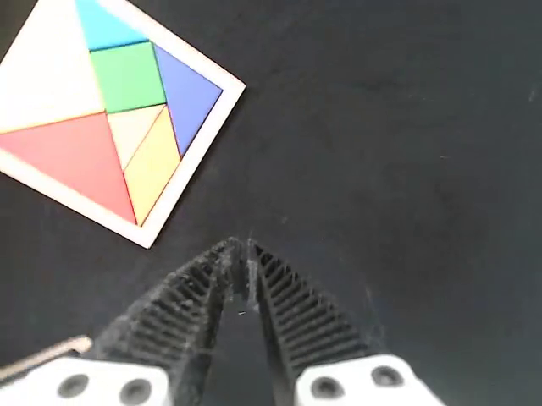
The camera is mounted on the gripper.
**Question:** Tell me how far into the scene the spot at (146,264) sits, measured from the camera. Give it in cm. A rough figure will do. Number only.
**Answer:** 25

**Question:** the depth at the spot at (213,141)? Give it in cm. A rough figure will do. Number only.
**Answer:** 25

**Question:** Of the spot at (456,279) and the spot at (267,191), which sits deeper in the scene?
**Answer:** spot at (456,279)

